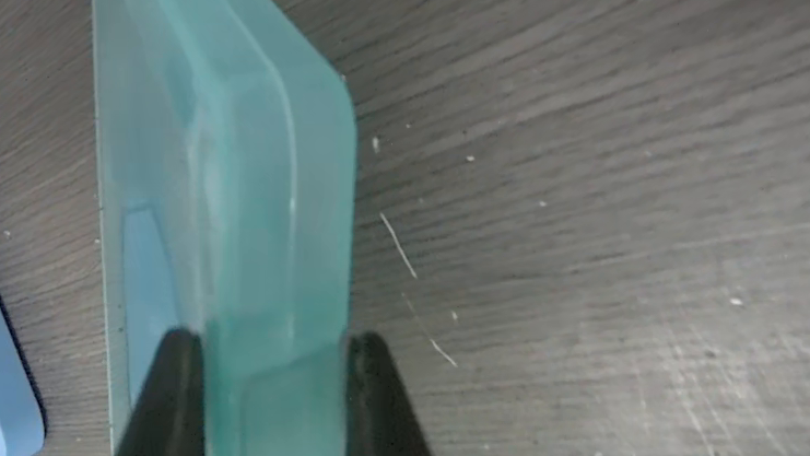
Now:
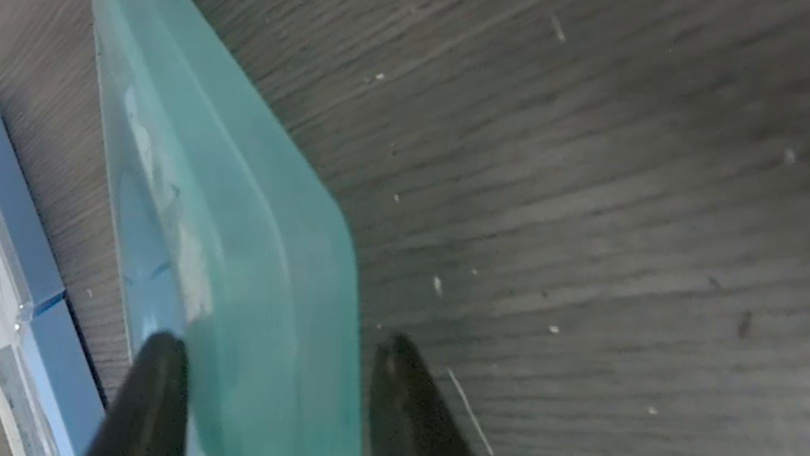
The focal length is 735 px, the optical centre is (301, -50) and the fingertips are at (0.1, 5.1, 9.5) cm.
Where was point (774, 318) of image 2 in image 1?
[628, 112]
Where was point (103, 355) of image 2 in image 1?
[18, 295]
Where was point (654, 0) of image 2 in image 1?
out of view
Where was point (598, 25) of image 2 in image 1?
out of view
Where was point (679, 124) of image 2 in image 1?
out of view
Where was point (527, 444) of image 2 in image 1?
[445, 258]
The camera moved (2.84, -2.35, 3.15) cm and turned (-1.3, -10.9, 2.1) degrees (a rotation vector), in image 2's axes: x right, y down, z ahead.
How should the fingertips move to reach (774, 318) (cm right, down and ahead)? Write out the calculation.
In image 1: (628, 112)
Lens distortion: small
Without the rotation = (628, 112) rotated by (1.3, 10.9, -2.1) degrees = (818, 96)
Shift in y = 96 − 318 = -222 px
Pixels from centre = 96 − (-50) = 146 px
Depth = (focal length × move down − pixels from centre × move ahead) ÷ shift = (735 × (-2.35) − 146 × 3.15) ÷ (-222) = (-1727.25 − 459.9) ÷ (-222) = -2187.15 ÷ (-222) = 9.9 cm
Right of the camera ≈ 6.4 cm
Down from the camera ≈ 4.6 cm
From the fingertips = (right, down, depth) − fingertips = (6.4, 4.6, 9.9) − (0.1, 5.1, 9.5) = (6.3, -0.5, 0.4) cm
Between the fingers? no
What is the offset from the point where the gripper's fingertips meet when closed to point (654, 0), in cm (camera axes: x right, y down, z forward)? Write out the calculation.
In image 1: out of view, so can't triangulate
Depth by eye ≈ 10.7 cm
Right of the camera = (x − centre x) × depth ÷ focal length = (654 − 301) × 10.7 ÷ 735 = 5.1 cm
Down from the camera = (y − centre y) × depth ÷ focal length = (0 − (-50)) × 10.7 ÷ 735 = 0.7 cm
From the fingertips = (right, down, depth) − fingertips = (5.1, 0.7, 10.7) − (0.1, 5.1, 9.5) = (5.0, -4.4, 1.2) cm
Between the fingers? no
